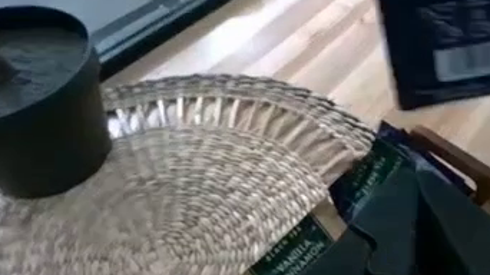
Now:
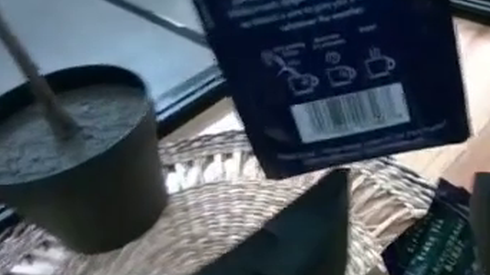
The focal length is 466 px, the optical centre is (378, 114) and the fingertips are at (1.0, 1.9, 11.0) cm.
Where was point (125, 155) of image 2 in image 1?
[70, 101]
